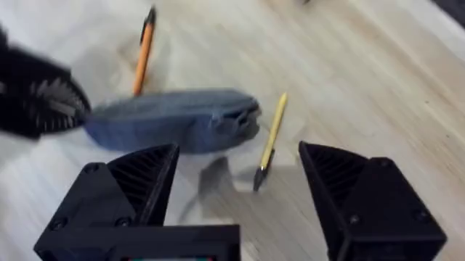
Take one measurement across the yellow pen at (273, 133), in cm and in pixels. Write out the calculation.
Physical size: about 14.5 cm
Edges: (255, 191), (286, 93)
Apparent size = sqrt((286 - 255)^2 + (191 - 93)^2) = 103 px
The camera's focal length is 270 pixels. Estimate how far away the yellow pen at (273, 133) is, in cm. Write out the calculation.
Distance = focal length * physical size / apparent size = 270 * 14.5 / 103 = 38.0 cm
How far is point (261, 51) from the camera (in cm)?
40.2
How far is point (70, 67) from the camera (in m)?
0.415
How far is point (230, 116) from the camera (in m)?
0.308
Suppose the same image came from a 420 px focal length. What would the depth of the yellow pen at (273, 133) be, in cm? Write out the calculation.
Distance = focal length * physical size / apparent size = 420 * 14.5 / 103 = 59.1 cm
